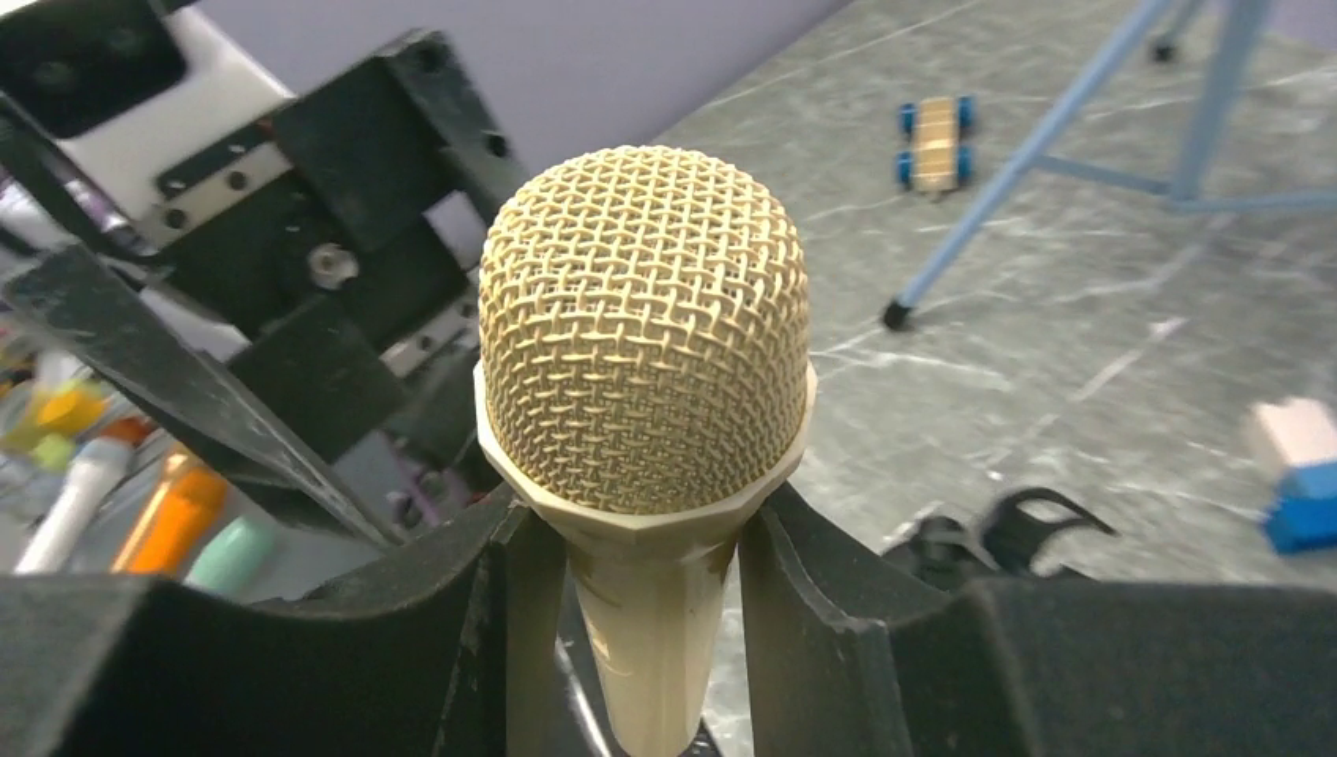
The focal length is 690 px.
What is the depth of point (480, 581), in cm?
7.9
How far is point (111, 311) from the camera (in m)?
0.176
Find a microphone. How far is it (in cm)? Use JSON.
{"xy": [647, 379], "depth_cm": 7.7}
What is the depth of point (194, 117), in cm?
20.1
